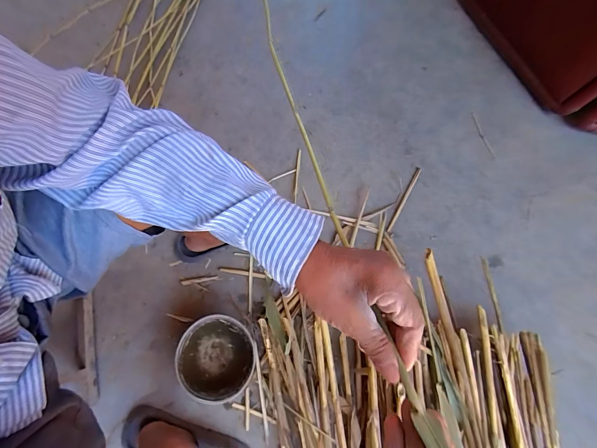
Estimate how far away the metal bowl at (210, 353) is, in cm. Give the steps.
Edge pixels: (216, 314), (216, 404)
True size ≈ 19.4 cm
Apparent size = 404 - 314 = 90 px
Focal length ≈ 320 px
Distance = focal length · true size / apparent size = 320 · 19.4 / 90 = 69.0 cm
